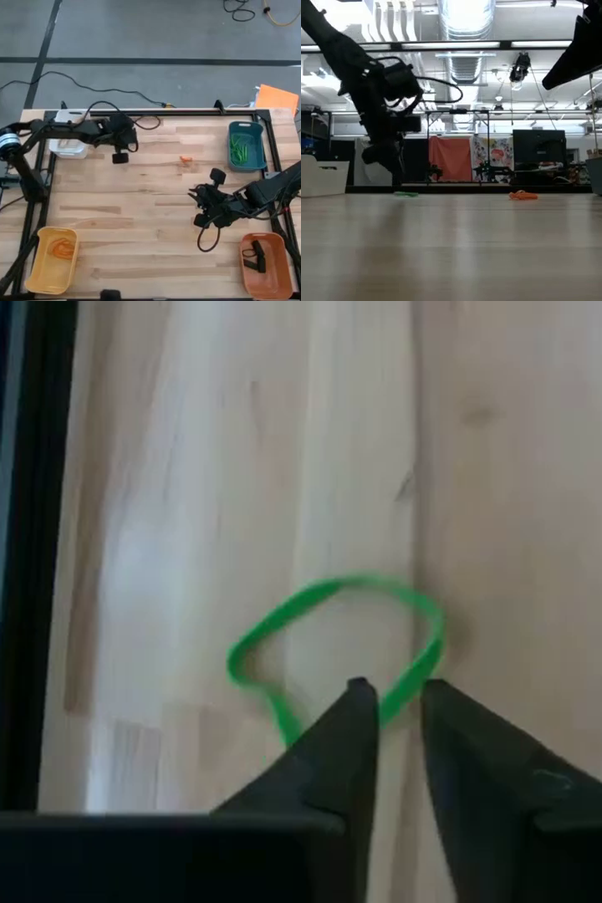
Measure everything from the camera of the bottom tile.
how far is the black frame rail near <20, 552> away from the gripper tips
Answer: The black frame rail near <20, 552> is 14.8 centimetres away.
